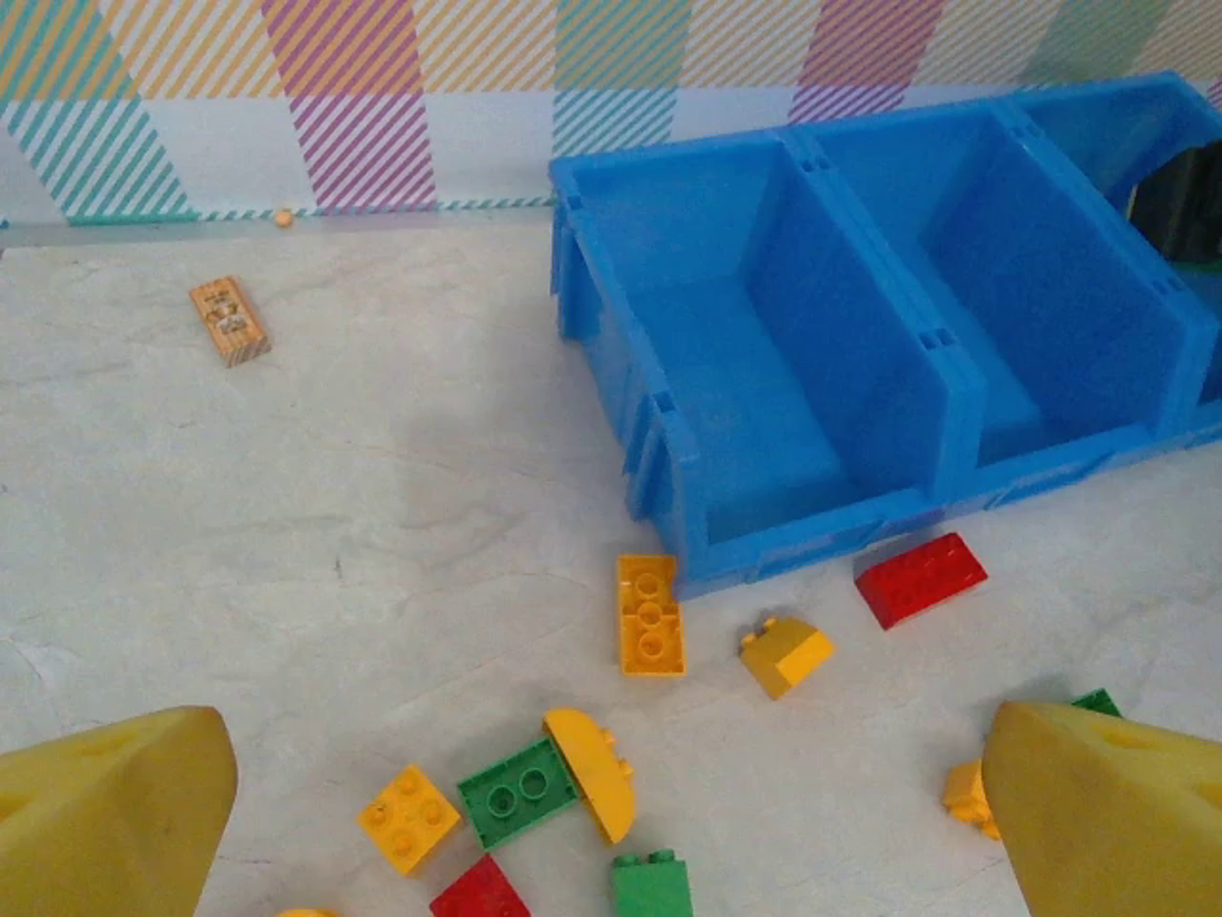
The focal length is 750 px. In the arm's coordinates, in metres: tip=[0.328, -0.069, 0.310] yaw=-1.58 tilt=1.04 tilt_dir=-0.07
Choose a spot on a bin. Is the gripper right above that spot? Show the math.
Bin: pixel (802, 545)
Going straight down, the gripper lands at: (540, 894)
Error right in the picture ~ 0.125 m
Error up in the picture ~ 0.150 m
Picture right, in the arm's axes = (cos(yaw), sin(yaw)) = (cos(-1.58), sin(-1.58)) = (-0.009, -1.000)
Picture up, in the arm's axes = (-sin(yaw), cos(yaw)) = (1.000, -0.009)
Move = error right * picture right + error up * picture up = 0.125 * (-0.009, -1.000) + 0.150 * (1.000, -0.009) = (0.149, -0.126) m
Target = tip + move = (0.328, -0.069) + (0.149, -0.126) = (0.477, -0.195) m
Length of the move = sqrt(0.149**2 + (-0.126)**2) = 0.195 m
Lined up (within 0.02 m)? 0.195 >= 0.02, so no
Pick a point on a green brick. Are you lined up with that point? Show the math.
Green brick: pixel (516, 791)
Going straight down, the gripper lands at: (540, 894)
Error right in the picture ~ -0.012 m
Error up in the picture ~ 0.041 m
Picture right, in the arm's axes = (cos(yaw), sin(yaw)) = (cos(-1.58), sin(-1.58)) = (-0.009, -1.000)
Picture up, in the arm's axes = (-sin(yaw), cos(yaw)) = (1.000, -0.009)
Move = error right * picture right + error up * picture up = -0.012 * (-0.009, -1.000) + 0.041 * (1.000, -0.009) = (0.041, 0.012) m
Target = tip + move = (0.328, -0.069) + (0.041, 0.012) = (0.369, -0.057) m
Length of the move = sqrt(0.041**2 + 0.012**2) = 0.043 m
Lined up (within 0.02 m)? 0.043 >= 0.02, so no
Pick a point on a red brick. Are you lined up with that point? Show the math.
Red brick: pixel (921, 579)
Going straight down, the gripper lands at: (540, 894)
Error right in the picture ~ 0.202 m
Error up in the picture ~ 0.148 m
Picture right, in the arm's axes = (cos(yaw), sin(yaw)) = (cos(-1.58), sin(-1.58)) = (-0.009, -1.000)
Picture up, in the arm's axes = (-sin(yaw), cos(yaw)) = (1.000, -0.009)
Move = error right * picture right + error up * picture up = 0.202 * (-0.009, -1.000) + 0.148 * (1.000, -0.009) = (0.146, -0.203) m
Target = tip + move = (0.328, -0.069) + (0.146, -0.203) = (0.474, -0.272) m
Length of the move = sqrt(0.146**2 + (-0.203)**2) = 0.250 m
Lined up (within 0.02 m)? 0.250 >= 0.02, so no
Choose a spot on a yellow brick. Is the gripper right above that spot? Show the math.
Yellow brick: pixel (650, 616)
Going straight down, the gripper lands at: (540, 894)
Error right in the picture ~ 0.052 m
Error up in the picture ~ 0.125 m
Picture right, in the arm's axes = (cos(yaw), sin(yaw)) = (cos(-1.58), sin(-1.58)) = (-0.009, -1.000)
Picture up, in the arm's axes = (-sin(yaw), cos(yaw)) = (1.000, -0.009)
Move = error right * picture right + error up * picture up = 0.052 * (-0.009, -1.000) + 0.125 * (1.000, -0.009) = (0.125, -0.053) m
Target = tip + move = (0.328, -0.069) + (0.125, -0.053) = (0.453, -0.122) m
Length of the move = sqrt(0.125**2 + (-0.053)**2) = 0.136 m
Lined up (within 0.02 m)? 0.136 >= 0.02, so no
